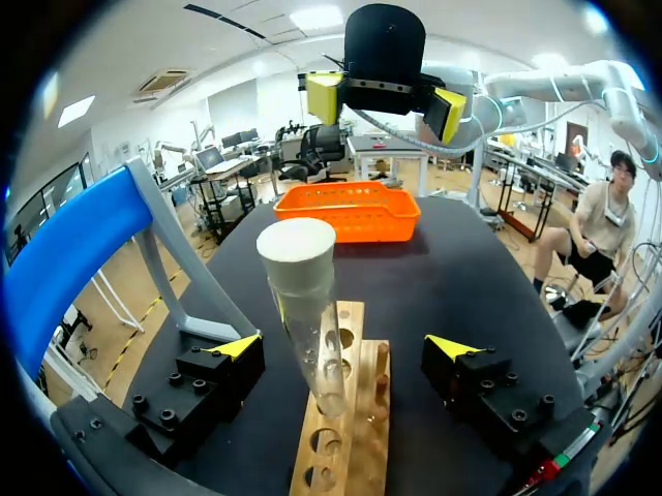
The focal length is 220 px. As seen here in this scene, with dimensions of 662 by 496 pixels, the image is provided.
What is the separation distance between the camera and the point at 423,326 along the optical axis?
0.28 metres

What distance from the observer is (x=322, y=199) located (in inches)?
21.12

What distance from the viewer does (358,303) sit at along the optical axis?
0.690 feet

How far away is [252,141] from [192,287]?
5547 millimetres

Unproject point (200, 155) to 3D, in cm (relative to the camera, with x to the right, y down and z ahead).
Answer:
(-135.3, -98.6, 161.7)

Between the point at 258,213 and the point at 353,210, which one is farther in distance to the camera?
the point at 258,213

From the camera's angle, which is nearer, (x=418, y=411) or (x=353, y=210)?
(x=418, y=411)

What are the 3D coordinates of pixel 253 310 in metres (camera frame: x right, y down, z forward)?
(-0.138, 0.083, 0.322)

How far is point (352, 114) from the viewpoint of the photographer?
406.7 centimetres

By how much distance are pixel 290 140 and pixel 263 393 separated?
155.82 inches

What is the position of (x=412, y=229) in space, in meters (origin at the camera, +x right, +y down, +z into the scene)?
(0.142, -0.057, 0.422)

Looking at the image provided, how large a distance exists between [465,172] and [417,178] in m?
1.45

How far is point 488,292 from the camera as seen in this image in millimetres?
307

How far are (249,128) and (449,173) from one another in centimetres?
482.0

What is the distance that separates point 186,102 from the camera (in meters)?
3.49

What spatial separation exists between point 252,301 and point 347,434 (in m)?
0.27

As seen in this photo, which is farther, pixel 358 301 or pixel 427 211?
pixel 427 211

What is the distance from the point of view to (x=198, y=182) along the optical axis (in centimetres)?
155.6

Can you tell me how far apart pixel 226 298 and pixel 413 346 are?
23.7cm

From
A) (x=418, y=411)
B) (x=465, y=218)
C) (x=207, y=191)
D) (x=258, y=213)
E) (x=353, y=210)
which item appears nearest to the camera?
(x=418, y=411)

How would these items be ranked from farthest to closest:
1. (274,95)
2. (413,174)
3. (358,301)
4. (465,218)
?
(274,95)
(413,174)
(465,218)
(358,301)

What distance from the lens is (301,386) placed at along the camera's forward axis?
221 millimetres

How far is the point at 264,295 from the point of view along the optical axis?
13.73 inches
